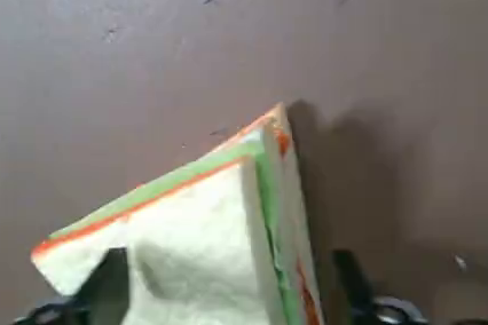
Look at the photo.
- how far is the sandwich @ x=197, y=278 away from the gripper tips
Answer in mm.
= 18
